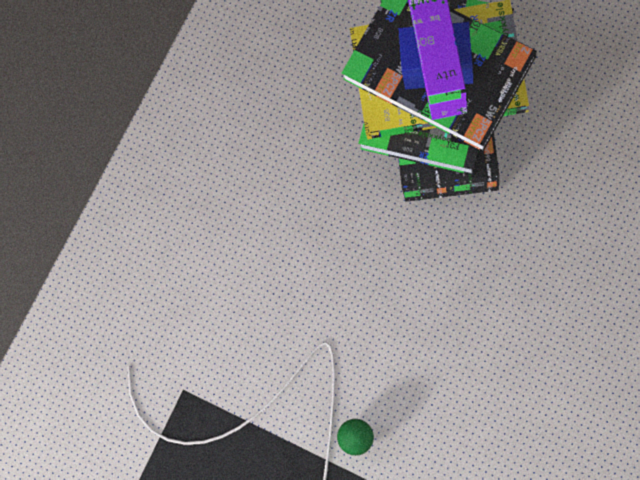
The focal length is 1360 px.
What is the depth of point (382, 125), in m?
1.53
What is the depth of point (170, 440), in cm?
162.2
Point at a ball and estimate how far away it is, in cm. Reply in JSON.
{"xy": [355, 437], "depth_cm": 155.8}
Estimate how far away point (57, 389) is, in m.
1.65
